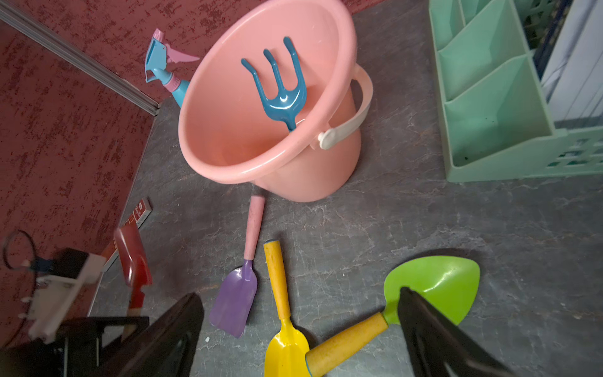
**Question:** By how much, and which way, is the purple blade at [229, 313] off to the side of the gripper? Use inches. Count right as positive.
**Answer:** -4

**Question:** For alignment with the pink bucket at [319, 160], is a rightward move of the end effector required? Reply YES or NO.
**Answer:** YES

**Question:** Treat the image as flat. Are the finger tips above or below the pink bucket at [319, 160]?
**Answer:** below

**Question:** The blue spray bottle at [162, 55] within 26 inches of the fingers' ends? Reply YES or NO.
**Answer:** YES

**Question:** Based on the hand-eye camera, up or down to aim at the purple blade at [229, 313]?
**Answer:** down

